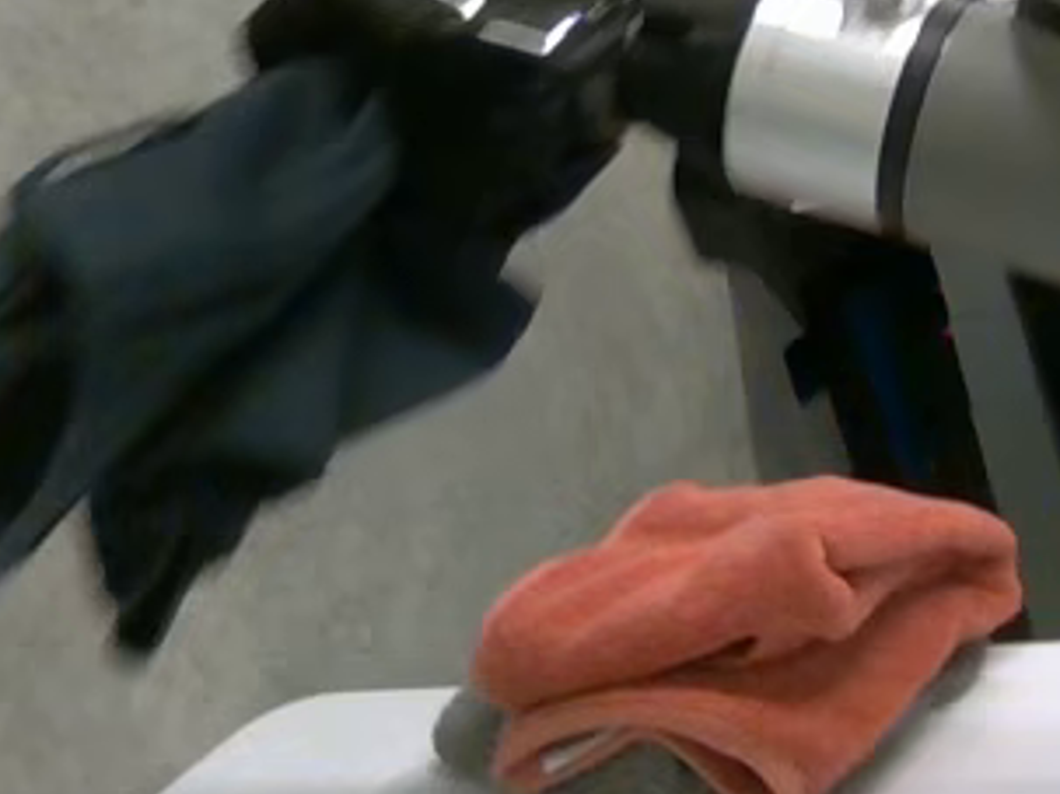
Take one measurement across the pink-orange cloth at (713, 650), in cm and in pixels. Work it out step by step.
Actual span ≈ 23.5 cm
Edge pixels: (476, 662), (979, 637)
Apparent span = √((979 - 476)² + (662 - 637)²) = 504 px
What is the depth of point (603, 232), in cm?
149.2
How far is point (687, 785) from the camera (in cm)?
57.1
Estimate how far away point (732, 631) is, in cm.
57.2
